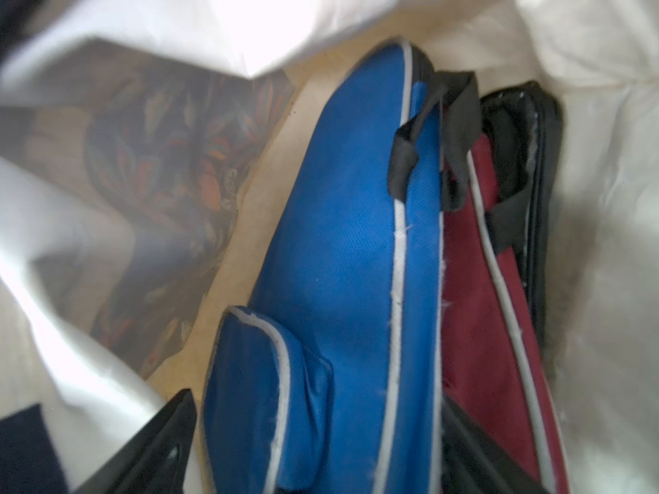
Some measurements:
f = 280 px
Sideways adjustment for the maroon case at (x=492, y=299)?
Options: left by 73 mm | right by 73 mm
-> right by 73 mm
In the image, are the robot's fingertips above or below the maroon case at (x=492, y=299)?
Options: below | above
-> below
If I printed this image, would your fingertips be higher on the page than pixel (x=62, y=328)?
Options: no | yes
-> no
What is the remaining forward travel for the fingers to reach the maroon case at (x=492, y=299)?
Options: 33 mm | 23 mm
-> 33 mm
